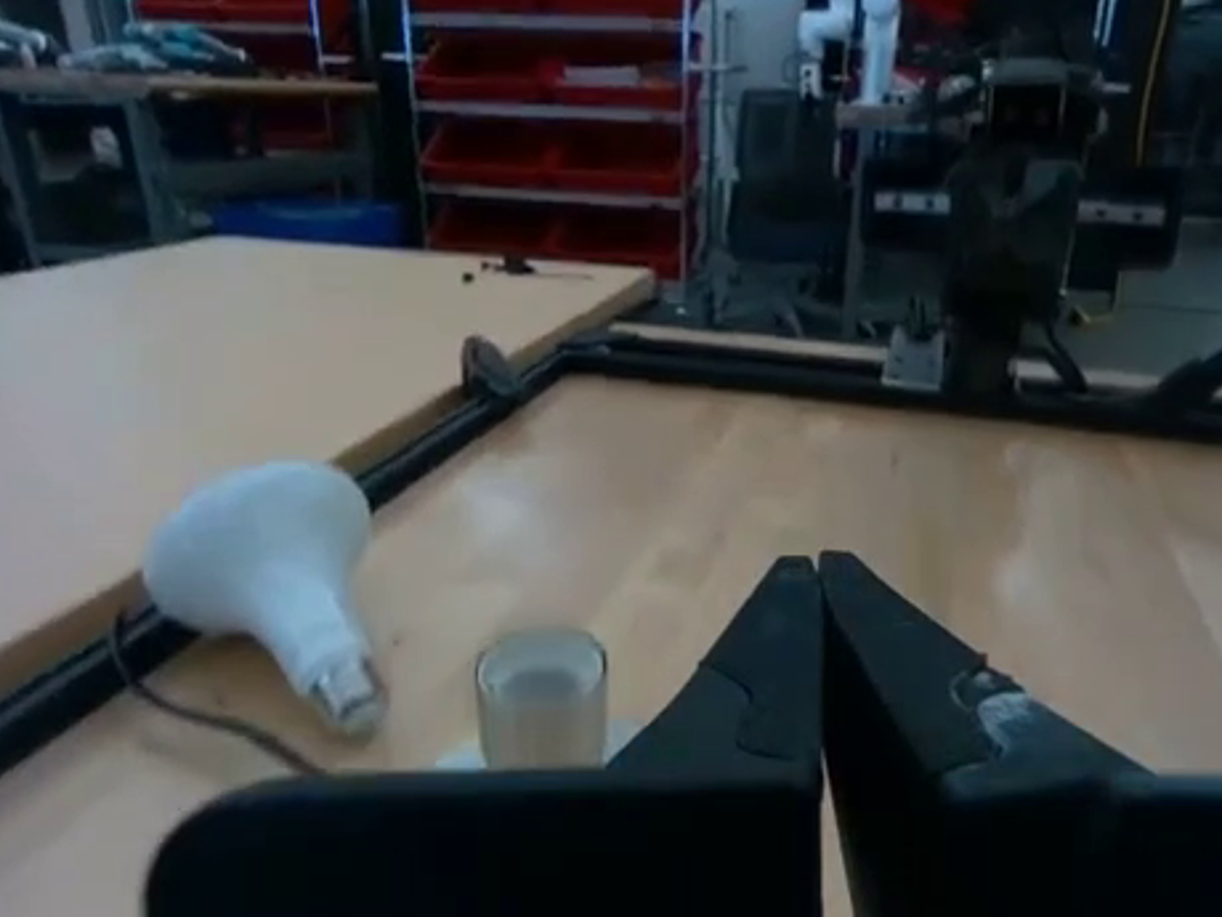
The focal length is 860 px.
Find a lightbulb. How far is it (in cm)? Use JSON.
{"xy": [259, 546], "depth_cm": 35.6}
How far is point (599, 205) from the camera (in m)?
3.391
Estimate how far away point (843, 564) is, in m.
0.102
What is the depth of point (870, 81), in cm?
250.1
